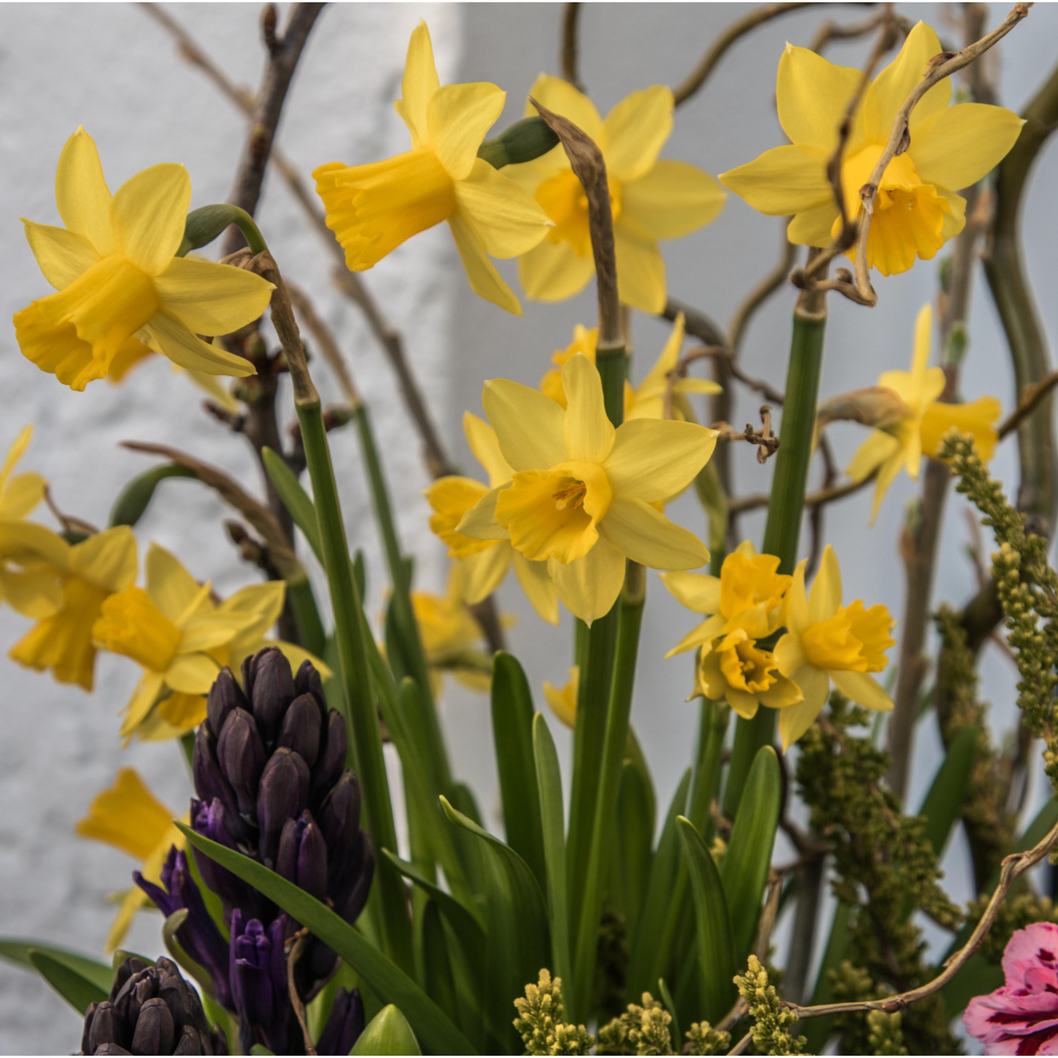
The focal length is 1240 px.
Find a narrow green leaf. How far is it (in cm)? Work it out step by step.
Location: (518, 762)
Opposite edges: (502, 650), (544, 886)
Size in pixels = √((544 − 502)² + (886 − 650)²) = 240 px
True size ≈ 6.0 cm
Distance from the camera = focal length × true size ÷ size in pixels = 1240 × 6.0 ÷ 240 = 31.0 cm
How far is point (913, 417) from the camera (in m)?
0.321
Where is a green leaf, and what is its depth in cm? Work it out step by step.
Location: (553, 840)
Opposite edges: (540, 716), (562, 976)
Size in pixels = √((562 − 540)² + (976 − 716)²) = 261 px
True size ≈ 6.0 cm
Distance from the camera = focal length × true size ÷ size in pixels = 1240 × 6.0 ÷ 261 = 28.5 cm
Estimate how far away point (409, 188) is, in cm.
25.0
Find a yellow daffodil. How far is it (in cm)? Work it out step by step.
Location: (907, 174)
Opposite edges: (719, 178), (1015, 140)
Size in pixels = √((1015 − 719)² + (178 − 140)²) = 298 px
True size ≈ 6.1 cm
Distance from the camera = focal length × true size ÷ size in pixels = 1240 × 6.1 ÷ 298 = 25.4 cm
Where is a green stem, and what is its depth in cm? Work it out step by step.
Location: (358, 687)
Opposite edges: (310, 402), (406, 968)
Size in pixels = √((406 − 310)² + (968 − 402)²) = 574 px
True size ≈ 13.3 cm
Distance from the camera = focal length × true size ÷ size in pixels = 1240 × 13.3 ÷ 574 = 28.7 cm
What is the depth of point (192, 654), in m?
0.318
